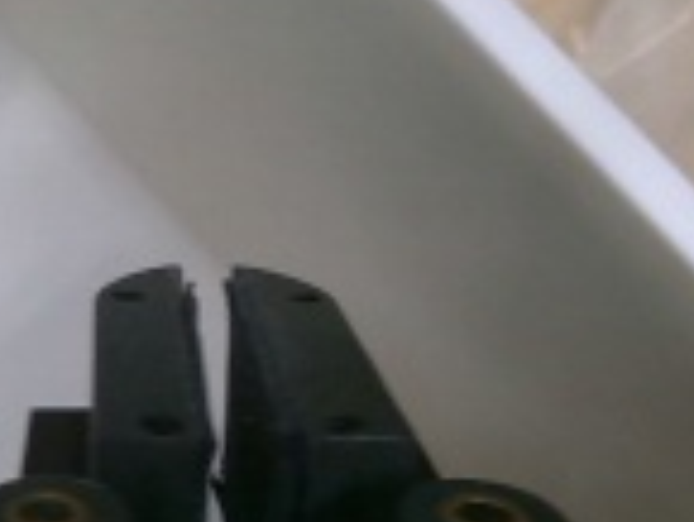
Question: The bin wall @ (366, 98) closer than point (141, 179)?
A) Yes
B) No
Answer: A) Yes

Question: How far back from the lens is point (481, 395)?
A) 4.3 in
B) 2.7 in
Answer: A) 4.3 in

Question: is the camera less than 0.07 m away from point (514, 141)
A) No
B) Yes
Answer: A) No

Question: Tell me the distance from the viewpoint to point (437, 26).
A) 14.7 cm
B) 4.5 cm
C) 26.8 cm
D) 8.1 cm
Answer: D) 8.1 cm

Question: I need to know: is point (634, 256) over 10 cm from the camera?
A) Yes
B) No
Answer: B) No

